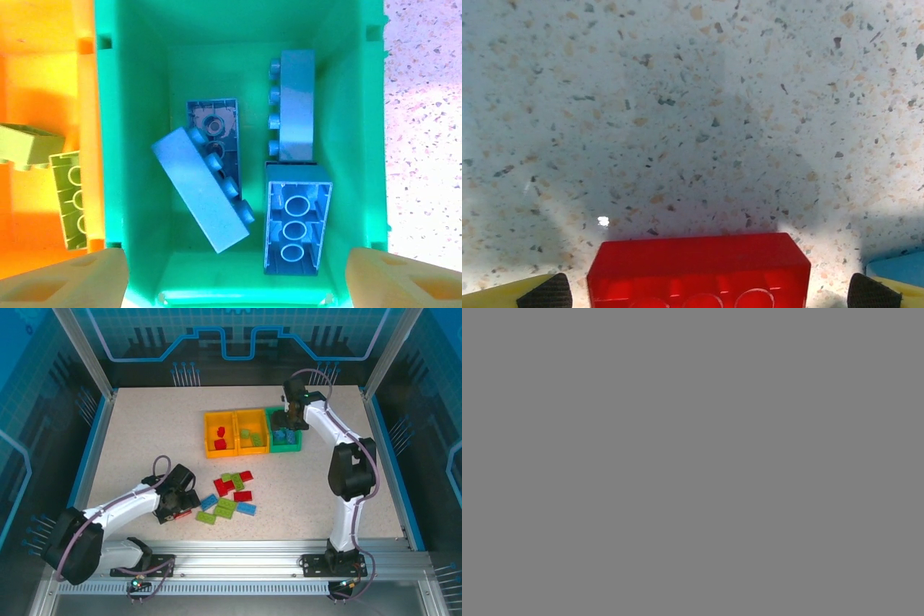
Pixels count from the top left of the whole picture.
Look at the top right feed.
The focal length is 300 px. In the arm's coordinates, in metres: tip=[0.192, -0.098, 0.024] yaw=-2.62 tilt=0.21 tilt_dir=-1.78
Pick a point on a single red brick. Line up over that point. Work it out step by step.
Single red brick: at (698, 304)
Spot straight below the gripper: (709, 290)
Offset right in the picture ≈ -0.004 m
Offset up in the picture ≈ 0.000 m
Picture right, in the arm's axes = (cos(yaw), sin(yaw)) = (cos(-2.62), sin(-2.62)) = (-0.867, -0.498)
Picture up, in the arm's axes = (-sin(yaw), cos(yaw)) = (0.498, -0.867)
Move = offset right * picture right + offset up * picture up = -0.004 * (-0.867, -0.498) + 0.000 * (0.498, -0.867) = (0.003, 0.002) m
New position = tip + move = (0.192, -0.098) + (0.003, 0.002) = (0.195, -0.096) m
Length of the move = sqrt(0.003^2 + 0.002^2) = 0.004 m
Lined up to begin with (within 0.02 m)? 0.004 < 0.02, so yes
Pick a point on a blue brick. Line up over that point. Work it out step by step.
Blue brick: at (911, 268)
Spot straight below the gripper: (709, 290)
Offset right in the picture ≈ 0.073 m
Offset up in the picture ≈ -0.001 m
Picture right, in the arm's axes = (cos(yaw), sin(yaw)) = (cos(-2.62), sin(-2.62)) = (-0.867, -0.498)
Picture up, in the arm's axes = (-sin(yaw), cos(yaw)) = (0.498, -0.867)
Move = offset right * picture right + offset up * picture up = 0.073 * (-0.867, -0.498) + (-0.001) * (0.498, -0.867) = (-0.064, -0.035) m
New position = tip + move = (0.192, -0.098) + (-0.064, -0.035) = (0.128, -0.133) m
Length of the move = sqrt((-0.064)^2 + (-0.035)^2) = 0.073 m
Lined up to begin with (within 0.02 m)? 0.073 >= 0.02, so no
